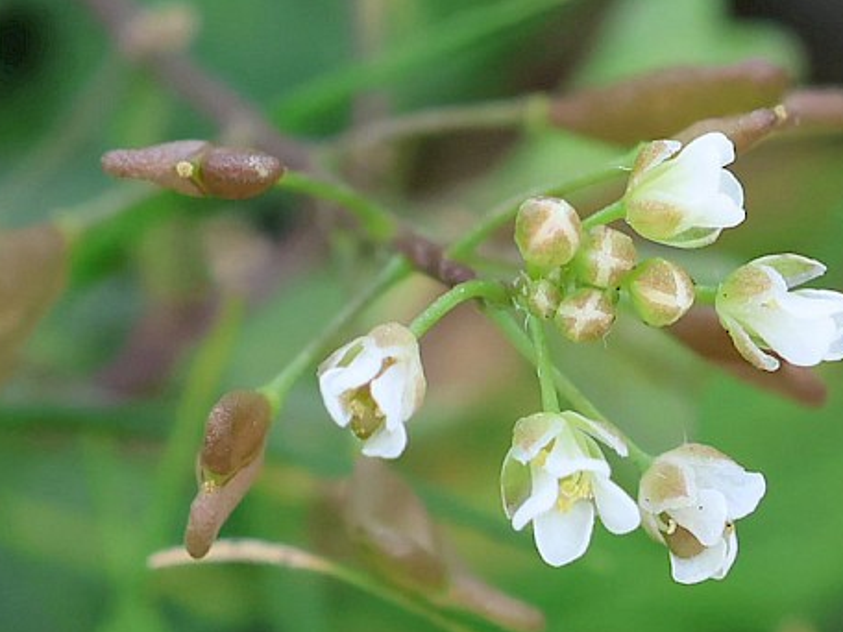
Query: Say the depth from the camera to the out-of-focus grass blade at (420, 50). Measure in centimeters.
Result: Approximately 7.9 centimeters.
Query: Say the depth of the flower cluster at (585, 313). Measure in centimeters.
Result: Approximately 5.8 centimeters.
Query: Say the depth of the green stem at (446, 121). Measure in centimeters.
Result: Approximately 7.5 centimeters.
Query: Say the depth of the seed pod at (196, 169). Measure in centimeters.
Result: Approximately 6.1 centimeters.
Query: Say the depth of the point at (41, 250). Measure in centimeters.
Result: Approximately 7.6 centimeters.
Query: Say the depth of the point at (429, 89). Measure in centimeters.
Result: Approximately 11.1 centimeters.
